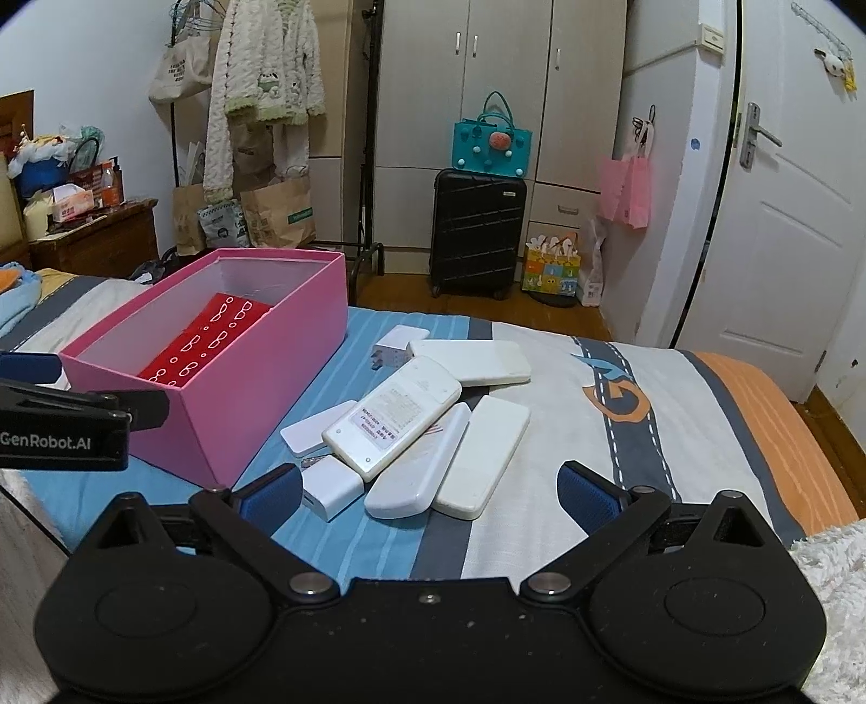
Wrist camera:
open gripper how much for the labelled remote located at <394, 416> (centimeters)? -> around 5.7 cm
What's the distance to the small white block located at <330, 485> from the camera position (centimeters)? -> around 29.0 cm
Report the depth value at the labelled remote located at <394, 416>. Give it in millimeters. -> around 329 mm
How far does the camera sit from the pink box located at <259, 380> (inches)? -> around 13.0 in
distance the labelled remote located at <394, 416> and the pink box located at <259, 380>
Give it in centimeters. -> around 12.3 cm
